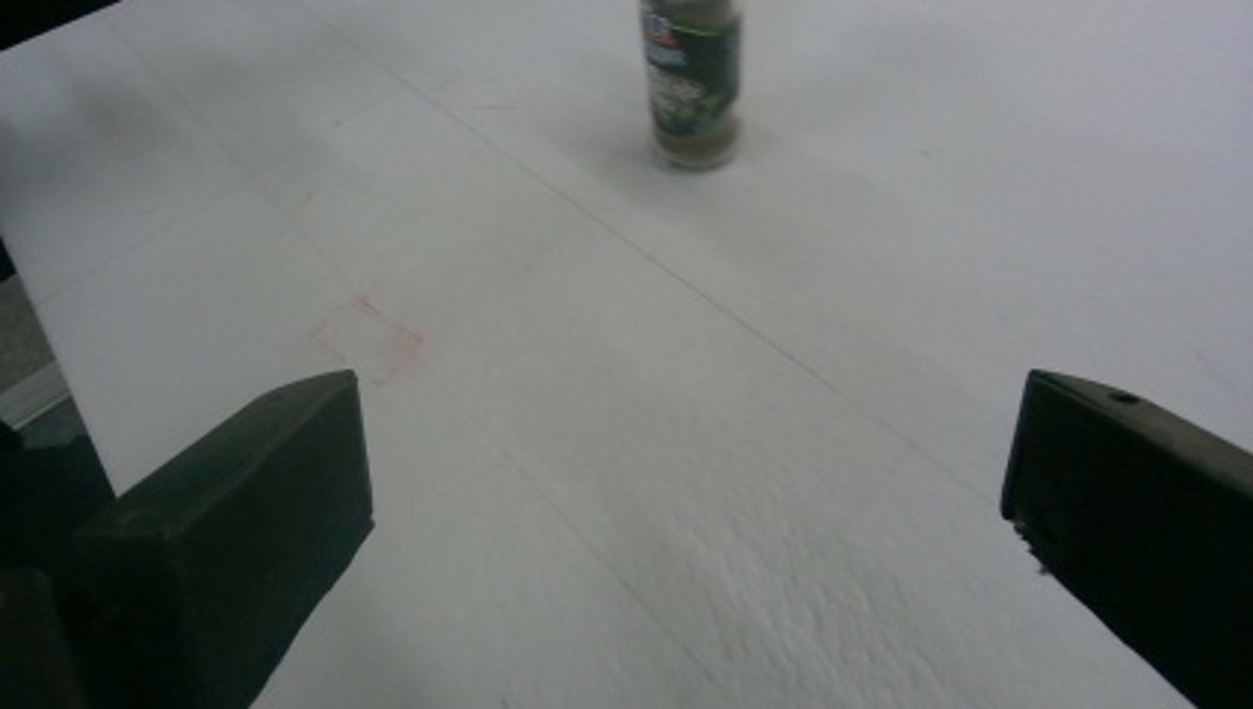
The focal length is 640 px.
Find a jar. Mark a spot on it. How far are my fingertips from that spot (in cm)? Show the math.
Where the fingertips would meet: pixel (675, 403), depth ≈ 11.2 cm
Jar: pixel (690, 81), depth ≈ 23.9 cm
Forward = object depth − fingertip depth = 23.9 − 11.2 = 12.7 cm
Right of the fingertips ≈ 1.6 cm
Down from the fingertips ≈ -11.1 cm
Straight-line distance = √(forward² + right² + down²) = √(12.7² + 1.6² + (-11.1)²) = 16.9 cm
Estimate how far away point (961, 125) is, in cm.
27.1
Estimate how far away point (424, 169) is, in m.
0.298
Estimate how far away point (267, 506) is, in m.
0.066
